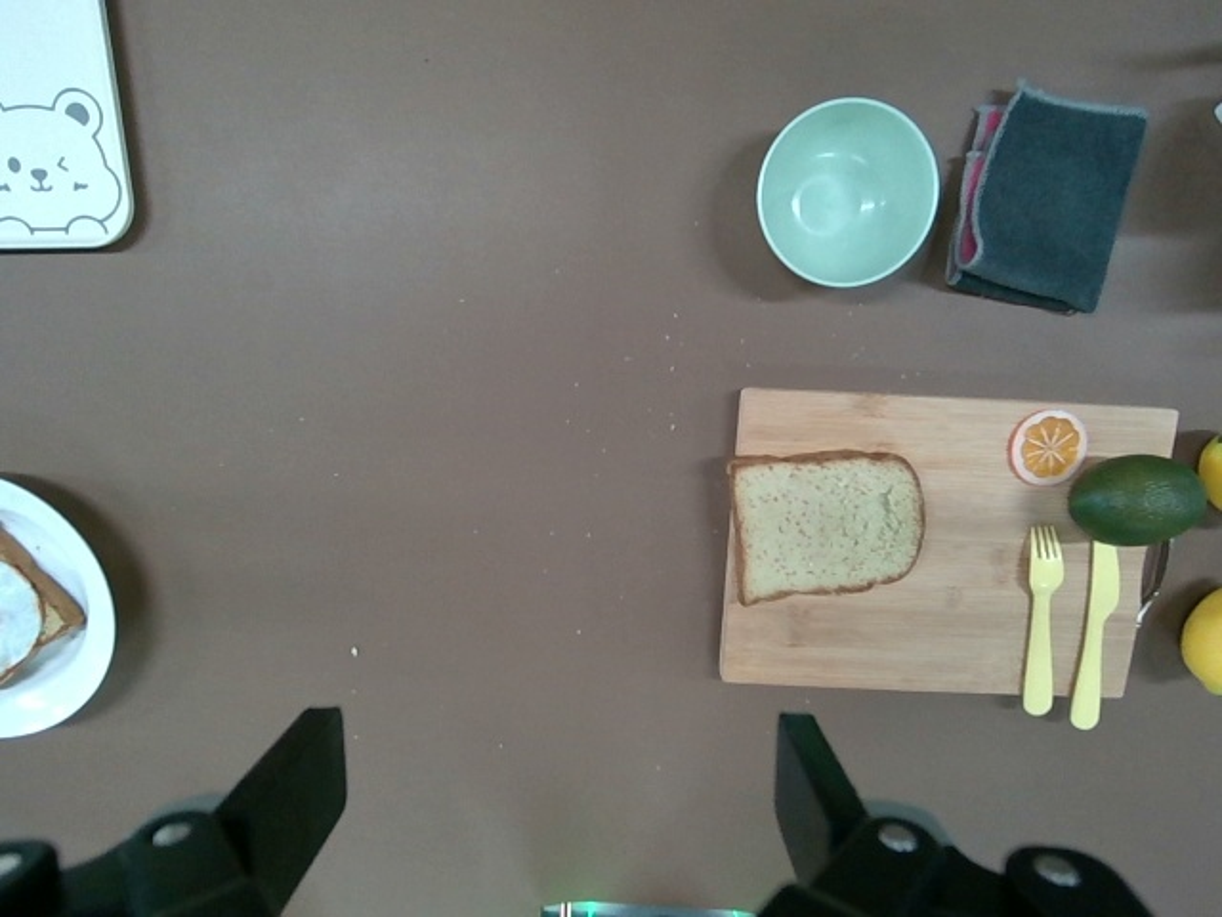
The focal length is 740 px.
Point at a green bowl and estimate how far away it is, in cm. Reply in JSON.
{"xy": [846, 195], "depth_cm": 52.1}
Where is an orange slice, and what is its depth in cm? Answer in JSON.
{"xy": [1051, 440], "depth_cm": 54.9}
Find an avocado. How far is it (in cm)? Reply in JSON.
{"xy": [1131, 501], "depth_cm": 50.5}
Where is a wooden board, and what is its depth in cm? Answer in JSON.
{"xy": [944, 629], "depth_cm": 58.4}
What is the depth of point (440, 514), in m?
0.587
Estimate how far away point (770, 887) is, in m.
0.646
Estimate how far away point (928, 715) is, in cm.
61.1
